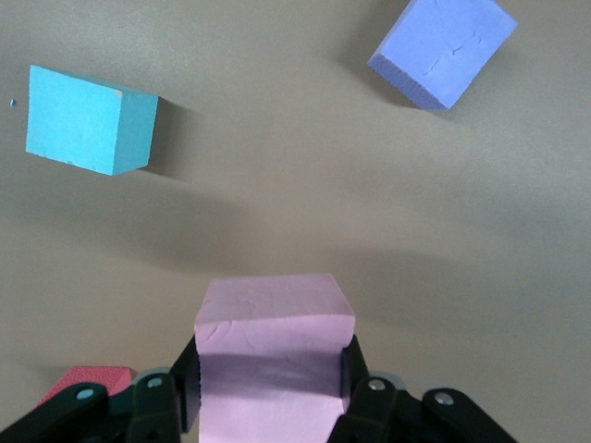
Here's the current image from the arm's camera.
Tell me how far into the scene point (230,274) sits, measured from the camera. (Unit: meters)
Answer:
Roughly 0.335 m.
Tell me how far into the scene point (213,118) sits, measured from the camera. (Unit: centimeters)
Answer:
Roughly 29.6 cm from the viewpoint.
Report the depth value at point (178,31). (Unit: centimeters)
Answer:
27.9 cm.
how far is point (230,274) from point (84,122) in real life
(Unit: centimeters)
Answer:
It's about 17.0 cm.
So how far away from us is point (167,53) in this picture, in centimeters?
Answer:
Close to 28.3 cm.
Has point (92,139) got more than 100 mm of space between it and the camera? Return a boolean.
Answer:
true
